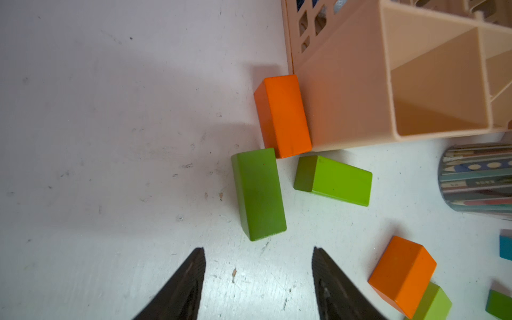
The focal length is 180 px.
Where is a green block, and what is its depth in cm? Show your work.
Location: (255, 164)
Endpoints: (252, 151), (265, 236)
Apparent size = sqrt((265 - 252)^2 + (236 - 151)^2) = 86 px
True size ≈ 5.9 cm
Distance from the camera = focal length * true size / apparent size = 180 * 5.9 / 86 = 12.3 cm
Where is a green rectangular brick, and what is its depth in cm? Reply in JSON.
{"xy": [434, 307], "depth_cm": 19.7}
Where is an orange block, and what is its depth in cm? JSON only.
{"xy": [278, 98], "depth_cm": 13.9}
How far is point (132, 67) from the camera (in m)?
0.14
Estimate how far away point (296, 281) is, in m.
0.17
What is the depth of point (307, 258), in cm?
17.0
